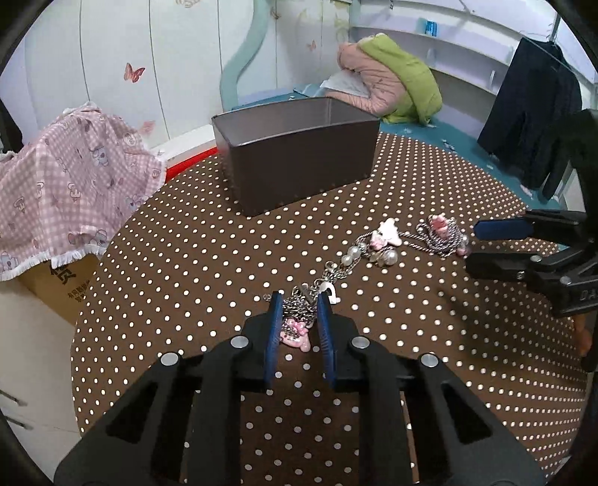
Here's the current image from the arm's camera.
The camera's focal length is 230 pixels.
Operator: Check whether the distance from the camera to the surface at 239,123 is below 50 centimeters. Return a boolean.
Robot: True
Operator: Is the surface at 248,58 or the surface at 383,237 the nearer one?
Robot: The surface at 383,237.
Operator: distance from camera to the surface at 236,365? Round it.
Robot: Approximately 7 centimeters.
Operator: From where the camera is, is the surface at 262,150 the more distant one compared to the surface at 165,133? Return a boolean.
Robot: False
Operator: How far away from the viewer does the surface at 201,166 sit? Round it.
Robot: Approximately 26 centimeters.
